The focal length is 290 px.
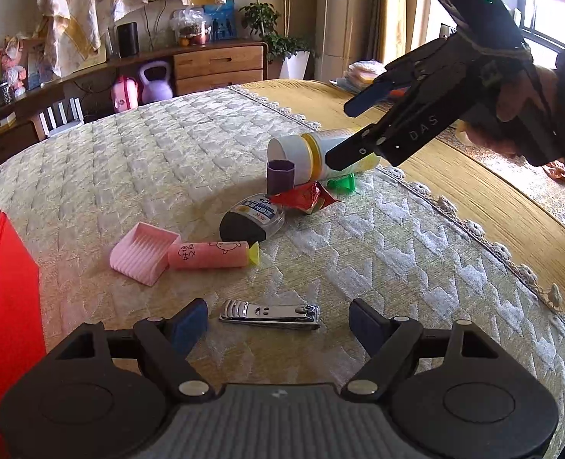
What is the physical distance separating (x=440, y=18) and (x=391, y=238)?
1972 millimetres

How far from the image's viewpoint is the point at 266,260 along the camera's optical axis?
0.633 feet

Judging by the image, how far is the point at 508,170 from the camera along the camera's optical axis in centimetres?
34.4

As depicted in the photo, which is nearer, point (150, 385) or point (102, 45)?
point (150, 385)

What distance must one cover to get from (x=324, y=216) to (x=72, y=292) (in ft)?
0.667

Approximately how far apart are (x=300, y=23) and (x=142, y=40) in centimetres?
98.8

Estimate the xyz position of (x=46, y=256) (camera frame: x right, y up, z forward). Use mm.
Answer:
(-200, -22, 183)

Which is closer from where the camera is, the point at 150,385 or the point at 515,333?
the point at 150,385

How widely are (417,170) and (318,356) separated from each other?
25.0cm

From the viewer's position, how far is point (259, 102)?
0.444 m

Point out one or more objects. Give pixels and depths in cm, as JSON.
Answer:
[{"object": "nail clipper", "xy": [269, 315], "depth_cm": 15.6}]

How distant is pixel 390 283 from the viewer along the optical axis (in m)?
0.181

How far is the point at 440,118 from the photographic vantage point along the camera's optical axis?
0.467ft

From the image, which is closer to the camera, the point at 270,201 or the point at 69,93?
the point at 270,201

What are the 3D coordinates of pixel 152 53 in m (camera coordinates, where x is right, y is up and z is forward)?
(-0.712, 0.980, 1.257)

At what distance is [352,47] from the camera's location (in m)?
1.476

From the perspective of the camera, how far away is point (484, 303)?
0.544 feet

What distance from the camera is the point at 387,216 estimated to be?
0.766 feet
